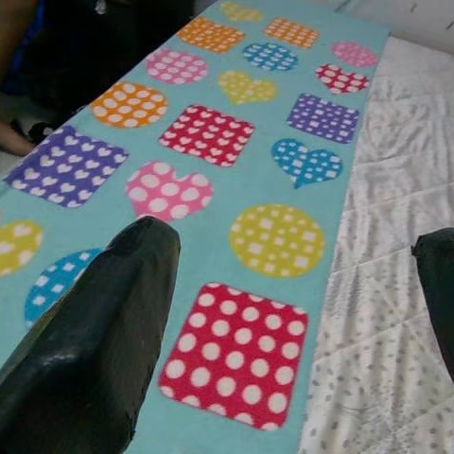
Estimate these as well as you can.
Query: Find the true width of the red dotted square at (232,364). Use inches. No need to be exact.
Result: 5
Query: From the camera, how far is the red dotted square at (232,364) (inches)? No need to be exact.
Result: 16
